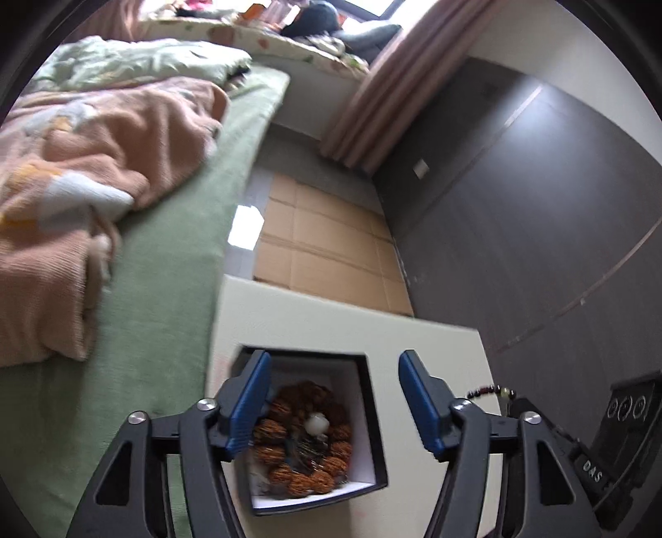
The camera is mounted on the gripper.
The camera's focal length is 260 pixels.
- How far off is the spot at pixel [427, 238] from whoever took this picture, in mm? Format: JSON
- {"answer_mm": 1099}
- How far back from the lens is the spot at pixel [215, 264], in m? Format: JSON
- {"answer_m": 0.255}
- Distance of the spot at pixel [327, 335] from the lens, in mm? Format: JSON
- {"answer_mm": 269}
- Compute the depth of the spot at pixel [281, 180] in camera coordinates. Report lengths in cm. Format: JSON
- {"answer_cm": 117.3}
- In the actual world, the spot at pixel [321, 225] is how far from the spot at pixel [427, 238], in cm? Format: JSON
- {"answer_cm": 48.8}
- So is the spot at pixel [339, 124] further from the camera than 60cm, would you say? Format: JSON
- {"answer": true}
